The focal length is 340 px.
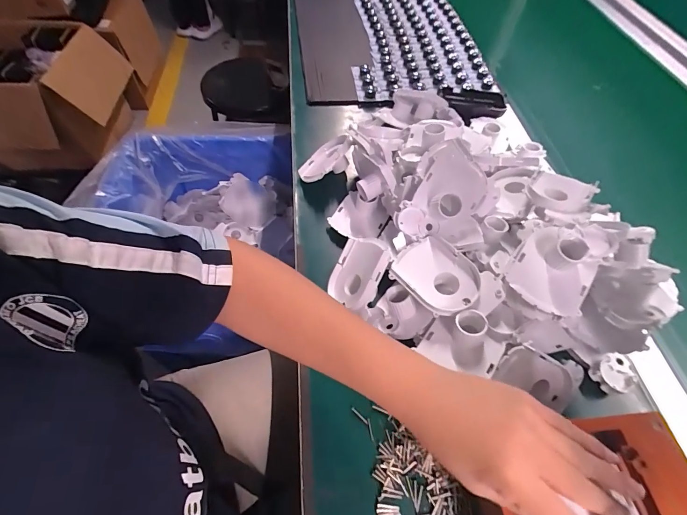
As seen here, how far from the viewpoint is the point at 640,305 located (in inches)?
12.67

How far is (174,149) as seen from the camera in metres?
0.769

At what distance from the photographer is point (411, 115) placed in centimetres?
52.6

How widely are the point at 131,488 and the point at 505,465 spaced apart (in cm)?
22.2

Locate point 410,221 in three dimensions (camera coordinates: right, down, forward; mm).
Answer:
(71, -38, 359)

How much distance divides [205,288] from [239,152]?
590mm

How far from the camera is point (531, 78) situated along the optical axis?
1.416m

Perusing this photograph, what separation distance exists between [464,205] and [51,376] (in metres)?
0.367

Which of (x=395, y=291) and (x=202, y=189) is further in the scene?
(x=202, y=189)

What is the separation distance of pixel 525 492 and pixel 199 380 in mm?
426

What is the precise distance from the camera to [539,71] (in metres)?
1.386

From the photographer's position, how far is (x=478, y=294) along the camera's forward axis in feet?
1.027

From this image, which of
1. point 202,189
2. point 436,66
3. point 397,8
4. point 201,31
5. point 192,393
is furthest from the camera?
point 201,31

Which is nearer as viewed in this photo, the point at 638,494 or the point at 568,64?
the point at 638,494

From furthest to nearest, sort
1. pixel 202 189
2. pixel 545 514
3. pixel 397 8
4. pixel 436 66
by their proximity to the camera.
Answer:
pixel 202 189, pixel 397 8, pixel 436 66, pixel 545 514

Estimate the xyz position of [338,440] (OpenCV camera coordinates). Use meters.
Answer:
(-0.005, 0.166, 0.310)

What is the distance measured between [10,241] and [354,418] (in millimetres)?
283

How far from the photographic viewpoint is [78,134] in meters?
1.164

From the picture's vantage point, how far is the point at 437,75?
59.1 cm

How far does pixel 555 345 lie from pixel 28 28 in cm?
172.6

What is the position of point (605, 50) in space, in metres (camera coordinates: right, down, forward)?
(1.002, -0.791, 1.304)

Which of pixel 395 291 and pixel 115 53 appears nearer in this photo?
pixel 395 291

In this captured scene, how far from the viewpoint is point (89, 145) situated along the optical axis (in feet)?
3.933
